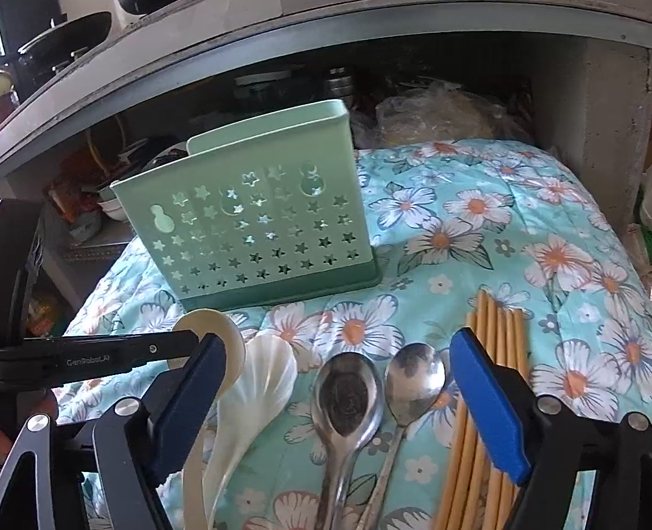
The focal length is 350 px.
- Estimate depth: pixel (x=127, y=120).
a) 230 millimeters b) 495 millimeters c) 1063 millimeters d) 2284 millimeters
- c) 1063 millimeters
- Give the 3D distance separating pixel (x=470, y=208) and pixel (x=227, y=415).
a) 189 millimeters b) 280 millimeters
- b) 280 millimeters
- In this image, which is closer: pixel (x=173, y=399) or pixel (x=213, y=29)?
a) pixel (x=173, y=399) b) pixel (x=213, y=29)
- a) pixel (x=173, y=399)
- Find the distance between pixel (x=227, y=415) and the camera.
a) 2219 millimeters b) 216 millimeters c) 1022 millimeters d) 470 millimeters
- b) 216 millimeters
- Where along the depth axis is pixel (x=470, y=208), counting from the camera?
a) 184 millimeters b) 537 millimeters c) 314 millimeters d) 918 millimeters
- c) 314 millimeters
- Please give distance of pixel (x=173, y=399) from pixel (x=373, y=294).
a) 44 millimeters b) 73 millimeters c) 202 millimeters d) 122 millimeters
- c) 202 millimeters
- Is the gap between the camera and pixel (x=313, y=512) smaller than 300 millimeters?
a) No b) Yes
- b) Yes
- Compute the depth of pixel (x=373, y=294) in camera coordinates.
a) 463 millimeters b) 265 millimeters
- b) 265 millimeters
